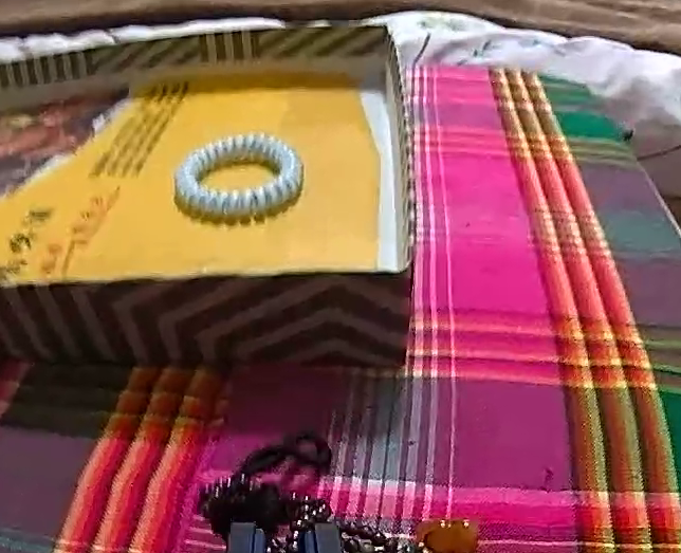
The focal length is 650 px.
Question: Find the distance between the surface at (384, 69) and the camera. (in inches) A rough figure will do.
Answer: 14in

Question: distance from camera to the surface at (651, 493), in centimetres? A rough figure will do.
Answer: 15cm

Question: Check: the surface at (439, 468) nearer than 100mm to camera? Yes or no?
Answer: No

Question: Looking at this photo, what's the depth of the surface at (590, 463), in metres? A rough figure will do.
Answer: 0.16m

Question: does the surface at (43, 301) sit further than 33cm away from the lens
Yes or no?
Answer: No

